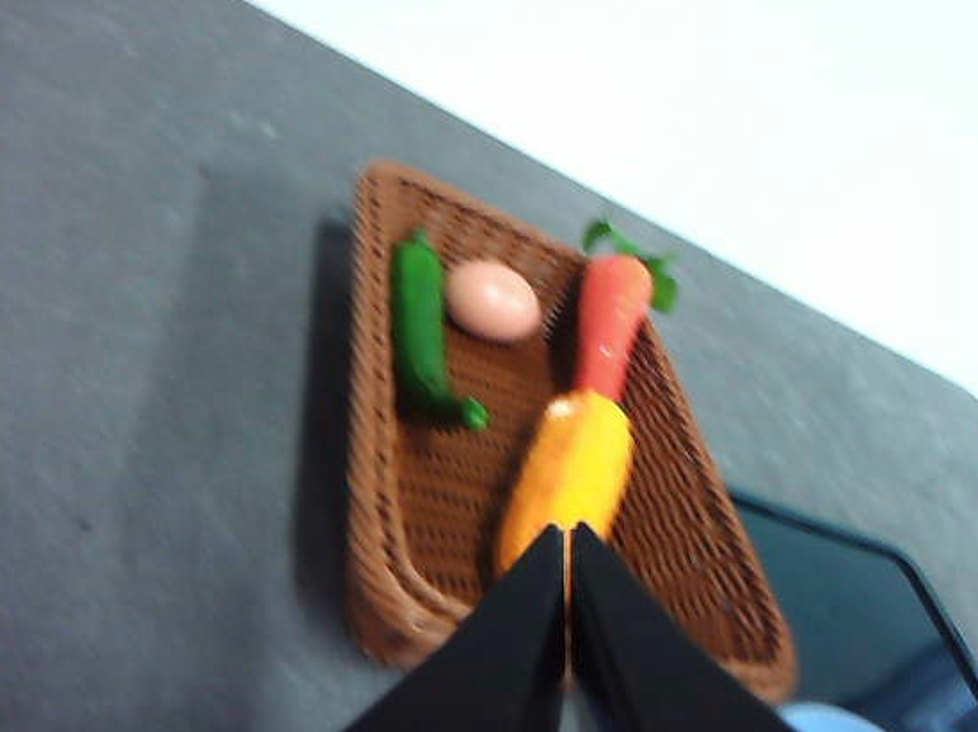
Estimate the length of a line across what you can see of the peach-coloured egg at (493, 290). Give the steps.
Actual size ≈ 4.5 cm
Opposite edges: (493, 262), (493, 340)
Size in the image = 340 − 262 = 78 px
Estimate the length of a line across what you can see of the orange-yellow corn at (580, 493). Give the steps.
Actual size ≈ 4.6 cm
Opposite edges: (520, 473), (618, 506)
Size in the image = √((618 − 520)² + (506 − 473)²) = 103 px
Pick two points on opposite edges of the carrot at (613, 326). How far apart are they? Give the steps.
Actual size ≈ 3.7 cm
Opposite edges: (578, 322), (640, 330)
Size in the image = √((640 − 578)² + (330 − 322)²) = 63 px
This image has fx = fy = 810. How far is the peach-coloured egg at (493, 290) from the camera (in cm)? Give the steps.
Distance from the camera = focal length × actual size / size in the image = 810 × 4.5 / 78 = 46.7 cm
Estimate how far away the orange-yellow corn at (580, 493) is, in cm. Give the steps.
Distance from the camera = focal length × actual size / size in the image = 810 × 4.6 / 103 = 36.2 cm
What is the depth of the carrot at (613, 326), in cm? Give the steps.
Distance from the camera = focal length × actual size / size in the image = 810 × 3.7 / 63 = 47.6 cm
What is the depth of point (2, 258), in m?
0.326
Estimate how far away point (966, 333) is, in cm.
111.9
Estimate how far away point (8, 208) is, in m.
0.347
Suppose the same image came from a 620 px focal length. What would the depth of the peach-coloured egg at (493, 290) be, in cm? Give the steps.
Distance from the camera = focal length × actual size / size in the image = 620 × 4.5 / 78 = 35.8 cm
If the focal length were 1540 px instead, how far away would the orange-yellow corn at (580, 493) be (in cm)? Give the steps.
Distance from the camera = focal length × actual size / size in the image = 1540 × 4.6 / 103 = 68.8 cm
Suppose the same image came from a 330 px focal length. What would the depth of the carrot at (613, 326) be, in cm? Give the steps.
Distance from the camera = focal length × actual size / size in the image = 330 × 3.7 / 63 = 19.4 cm
